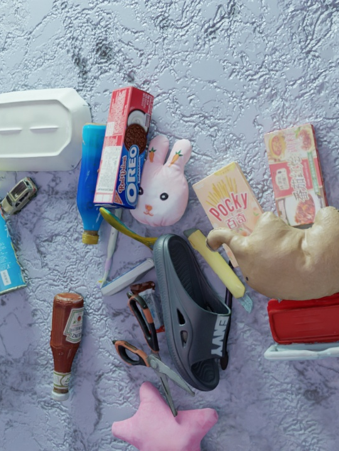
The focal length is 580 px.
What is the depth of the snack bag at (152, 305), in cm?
101.8
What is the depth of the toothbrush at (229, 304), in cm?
97.4
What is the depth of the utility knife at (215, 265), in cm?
96.7
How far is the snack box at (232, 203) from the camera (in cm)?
94.9
